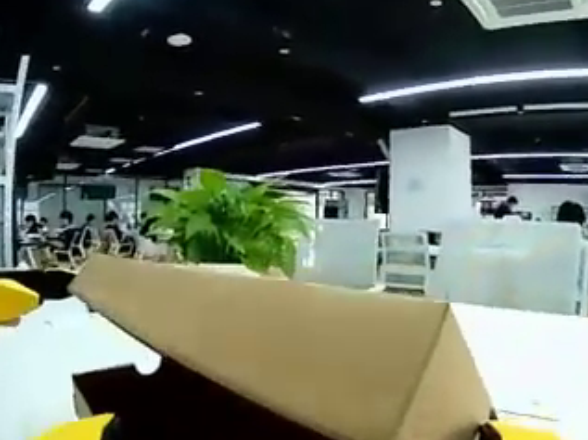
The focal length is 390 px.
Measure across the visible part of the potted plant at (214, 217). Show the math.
True size ≈ 35.8 cm
Opposite edges: (156, 209), (308, 231)
Apparent size = √((308 - 156)² + (231 - 209)²) = 154 px
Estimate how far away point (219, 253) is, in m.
0.820
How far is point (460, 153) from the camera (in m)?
5.671
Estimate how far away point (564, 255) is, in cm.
89.0
